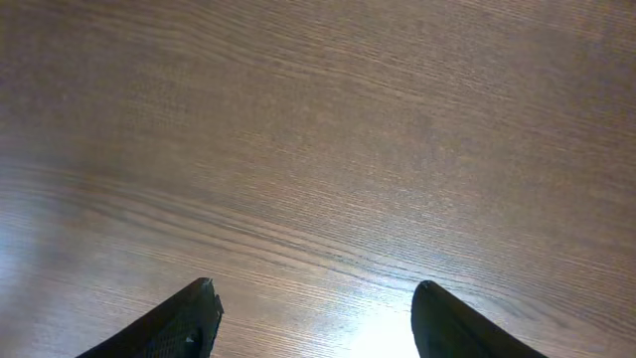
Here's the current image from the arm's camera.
Query: Depth reading at the spot at column 580, row 58? [m]
Result: About 0.305 m.
Query: Depth of the spot at column 502, row 118 from the viewer? [m]
Result: About 0.305 m.
Query: Find the depth of the spot at column 612, row 229. [m]
Result: About 0.316 m.
